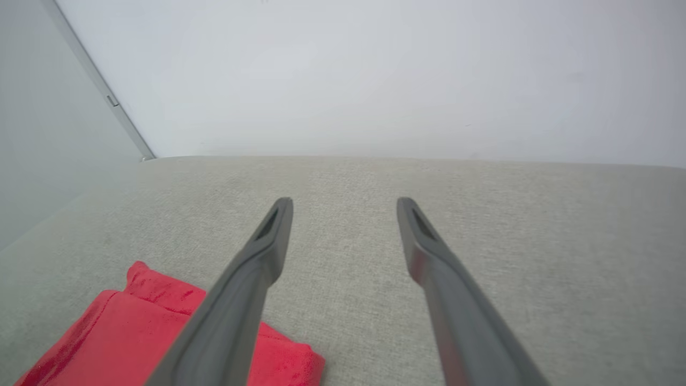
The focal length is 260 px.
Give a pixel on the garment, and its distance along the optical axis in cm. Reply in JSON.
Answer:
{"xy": [118, 343], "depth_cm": 20.3}

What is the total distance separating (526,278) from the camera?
8.40 inches

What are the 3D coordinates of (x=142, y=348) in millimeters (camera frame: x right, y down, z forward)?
(-158, 125, 200)

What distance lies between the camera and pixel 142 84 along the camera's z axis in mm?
764

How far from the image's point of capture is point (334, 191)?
358mm

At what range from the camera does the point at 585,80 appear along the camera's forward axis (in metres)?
0.42

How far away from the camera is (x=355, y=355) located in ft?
0.62

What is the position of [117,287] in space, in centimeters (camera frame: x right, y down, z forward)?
(-24.7, 10.7, 27.8)

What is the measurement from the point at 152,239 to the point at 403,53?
0.51 m

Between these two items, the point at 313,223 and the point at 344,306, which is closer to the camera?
the point at 344,306

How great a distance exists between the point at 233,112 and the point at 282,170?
0.38m

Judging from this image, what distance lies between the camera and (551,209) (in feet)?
0.89

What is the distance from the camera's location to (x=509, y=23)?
41.1cm

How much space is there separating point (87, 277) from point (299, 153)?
0.50 metres

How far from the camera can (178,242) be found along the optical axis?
322 millimetres

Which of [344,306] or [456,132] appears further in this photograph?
[456,132]

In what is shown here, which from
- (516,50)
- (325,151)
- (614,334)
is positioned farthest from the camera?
(325,151)

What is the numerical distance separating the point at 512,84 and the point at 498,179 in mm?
239
